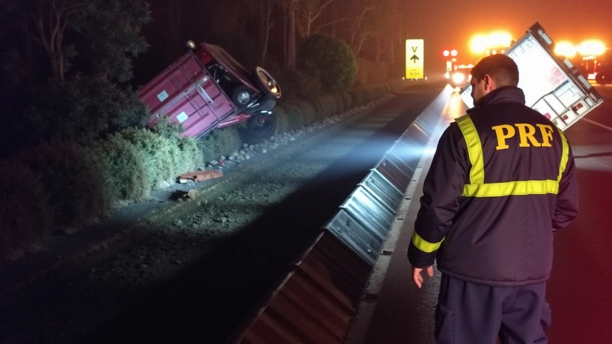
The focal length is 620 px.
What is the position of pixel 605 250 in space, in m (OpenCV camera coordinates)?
(3.45, 0.91, 7.11)

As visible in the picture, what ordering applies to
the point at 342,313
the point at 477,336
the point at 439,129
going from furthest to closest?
the point at 439,129 > the point at 342,313 > the point at 477,336

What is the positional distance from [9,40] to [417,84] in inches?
1986

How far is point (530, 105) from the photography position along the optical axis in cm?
1263

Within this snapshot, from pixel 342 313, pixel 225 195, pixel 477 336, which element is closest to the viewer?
pixel 477 336

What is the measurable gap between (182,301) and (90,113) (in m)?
5.08

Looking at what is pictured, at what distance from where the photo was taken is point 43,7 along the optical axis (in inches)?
380

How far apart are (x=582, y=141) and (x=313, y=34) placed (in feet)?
47.1

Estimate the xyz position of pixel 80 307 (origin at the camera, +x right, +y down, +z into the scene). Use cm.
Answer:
(-212, 127, 579)

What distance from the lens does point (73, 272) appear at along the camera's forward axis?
665 centimetres

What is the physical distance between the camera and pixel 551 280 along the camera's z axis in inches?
244

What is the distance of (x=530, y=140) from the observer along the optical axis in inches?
123

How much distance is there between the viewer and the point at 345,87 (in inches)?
1110

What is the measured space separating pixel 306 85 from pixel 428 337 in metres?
18.6

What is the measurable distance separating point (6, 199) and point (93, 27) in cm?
479

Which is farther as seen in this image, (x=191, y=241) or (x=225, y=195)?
(x=225, y=195)

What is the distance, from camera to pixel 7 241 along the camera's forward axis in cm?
653

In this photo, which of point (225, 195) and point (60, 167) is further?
point (225, 195)

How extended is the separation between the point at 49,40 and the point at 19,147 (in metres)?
1.87

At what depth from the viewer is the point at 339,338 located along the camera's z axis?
479cm

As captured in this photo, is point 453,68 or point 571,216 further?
point 453,68

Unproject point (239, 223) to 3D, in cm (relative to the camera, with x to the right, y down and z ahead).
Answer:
(-94, 73, 879)

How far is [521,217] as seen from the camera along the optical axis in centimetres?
317
